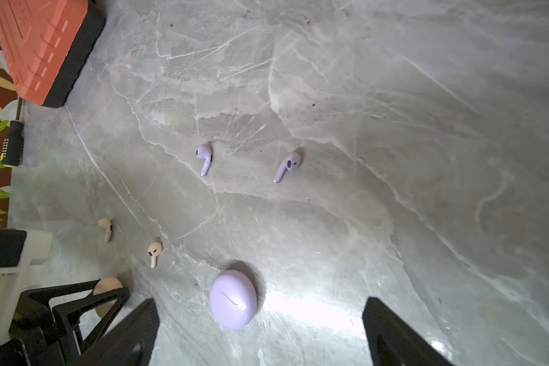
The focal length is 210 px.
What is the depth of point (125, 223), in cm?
30.4
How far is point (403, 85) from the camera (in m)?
0.165
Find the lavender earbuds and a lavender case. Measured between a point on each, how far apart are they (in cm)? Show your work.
Lavender earbuds: pixel (206, 154), depth ~ 23.5 cm
Lavender case: pixel (232, 297), depth ~ 19.7 cm
Offset across the image ~ 13.3 cm
Depth offset = 23.5 - 19.7 = 3.8 cm
Straight-line distance = sqrt(offset across the image**2 + depth offset**2) = sqrt(13.3**2 + 3.8**2) = 13.8 cm
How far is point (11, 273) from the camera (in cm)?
19.3
